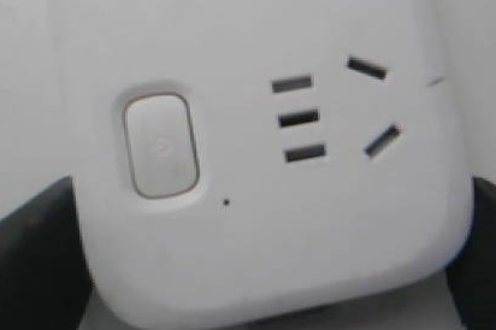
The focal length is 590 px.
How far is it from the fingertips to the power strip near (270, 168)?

0.027 m

